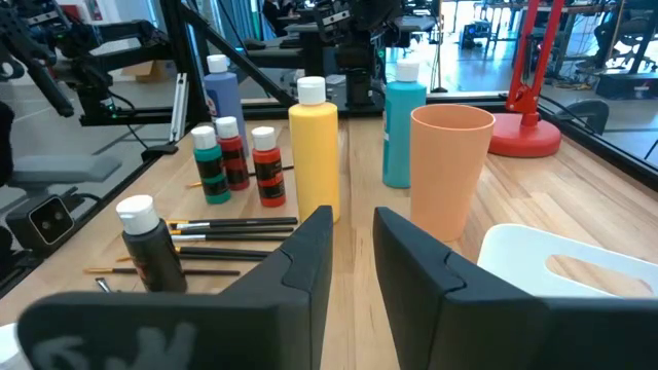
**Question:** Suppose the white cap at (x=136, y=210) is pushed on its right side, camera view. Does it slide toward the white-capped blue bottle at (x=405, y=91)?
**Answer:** no

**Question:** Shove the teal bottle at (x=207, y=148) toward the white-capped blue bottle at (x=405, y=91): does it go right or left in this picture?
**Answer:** right

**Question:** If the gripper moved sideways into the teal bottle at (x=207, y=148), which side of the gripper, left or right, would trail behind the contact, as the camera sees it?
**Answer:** right

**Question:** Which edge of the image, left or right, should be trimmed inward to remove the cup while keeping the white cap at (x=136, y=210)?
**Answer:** right

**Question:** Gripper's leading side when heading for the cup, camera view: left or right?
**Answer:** right

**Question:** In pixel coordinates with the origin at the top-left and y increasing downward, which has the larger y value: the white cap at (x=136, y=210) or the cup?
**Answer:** the white cap

